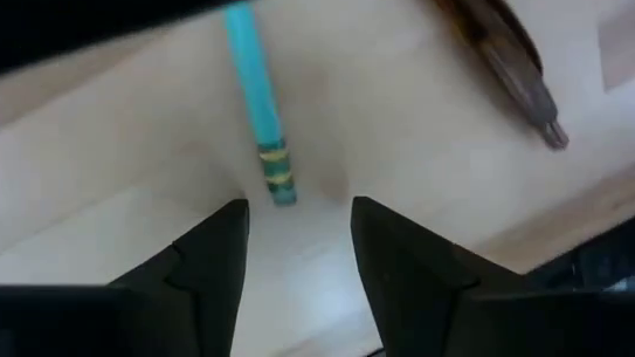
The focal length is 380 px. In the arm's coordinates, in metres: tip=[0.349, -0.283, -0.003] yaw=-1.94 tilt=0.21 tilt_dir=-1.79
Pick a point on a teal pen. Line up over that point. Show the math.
Teal pen: at (259, 100)
Going straight down, the gripper lands at: (300, 213)
Error right in the image ≈ -0.012 m
Error up in the image ≈ 0.034 m
Image right, in the arm's axes = (cos(yaw), sin(yaw)) = (cos(-1.94), sin(-1.94)) = (-0.361, -0.933)
Image up, in the arm's axes = (-sin(yaw), cos(yaw)) = (0.933, -0.361)
Move = error right * image right + error up * image up = -0.012 * (-0.361, -0.933) + 0.034 * (0.933, -0.361) = (0.036, -0.001) m
Goal = tip + move = (0.349, -0.283) + (0.036, -0.001) = (0.385, -0.284) m
Length of the move = sqrt(0.036^2 + (-0.001)^2) = 0.036 m
Lined up already (within 0.02 m)? 0.036 >= 0.02, so no
